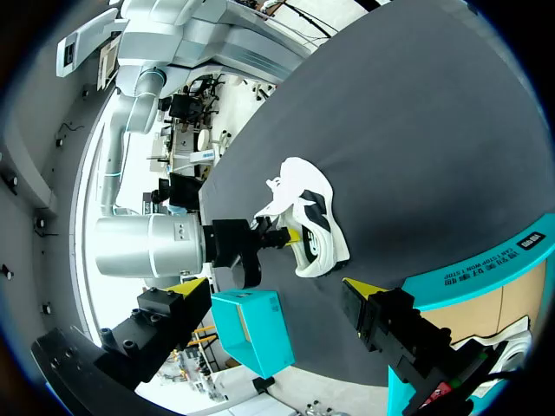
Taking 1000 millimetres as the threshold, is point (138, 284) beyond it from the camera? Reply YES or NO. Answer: YES.
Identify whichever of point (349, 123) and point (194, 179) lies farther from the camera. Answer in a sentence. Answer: As for point (349, 123) and point (194, 179), the farther away is point (194, 179).
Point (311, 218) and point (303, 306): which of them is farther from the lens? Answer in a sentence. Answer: Of the pair point (311, 218) and point (303, 306), the one farther out is point (303, 306).
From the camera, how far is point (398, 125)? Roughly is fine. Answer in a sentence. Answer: The picture puts point (398, 125) at a depth of 271 millimetres.
